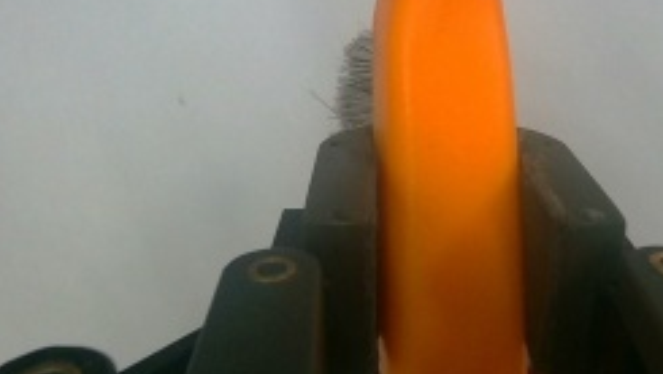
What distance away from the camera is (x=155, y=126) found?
22.7 cm

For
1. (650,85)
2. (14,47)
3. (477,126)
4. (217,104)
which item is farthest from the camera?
(14,47)

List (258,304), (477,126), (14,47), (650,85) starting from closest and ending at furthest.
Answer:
(258,304) < (477,126) < (650,85) < (14,47)

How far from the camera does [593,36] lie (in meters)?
0.199

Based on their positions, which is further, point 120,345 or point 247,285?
point 120,345

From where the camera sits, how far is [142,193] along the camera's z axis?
221mm

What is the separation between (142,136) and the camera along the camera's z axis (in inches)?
8.94

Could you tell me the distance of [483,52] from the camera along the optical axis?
8.6cm

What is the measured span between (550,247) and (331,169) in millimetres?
35

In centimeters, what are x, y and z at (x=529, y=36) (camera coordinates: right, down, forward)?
(7.1, -5.4, 20.4)

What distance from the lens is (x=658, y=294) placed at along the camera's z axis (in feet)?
0.206

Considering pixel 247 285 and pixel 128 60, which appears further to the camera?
pixel 128 60

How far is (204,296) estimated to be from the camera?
0.206 m

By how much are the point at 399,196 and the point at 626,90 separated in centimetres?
14.2

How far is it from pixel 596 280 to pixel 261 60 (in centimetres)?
17.4

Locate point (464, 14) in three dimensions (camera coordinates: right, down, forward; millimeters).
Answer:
(20, -25, 85)

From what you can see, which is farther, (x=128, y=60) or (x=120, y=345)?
(x=128, y=60)

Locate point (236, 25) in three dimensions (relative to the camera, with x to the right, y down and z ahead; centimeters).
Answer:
(-3.6, -6.2, 23.1)

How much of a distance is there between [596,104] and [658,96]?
21mm

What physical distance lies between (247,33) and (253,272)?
0.562ft

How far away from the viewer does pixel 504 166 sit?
0.088 meters

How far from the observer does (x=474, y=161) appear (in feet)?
0.287

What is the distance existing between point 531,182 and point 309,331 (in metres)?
0.042
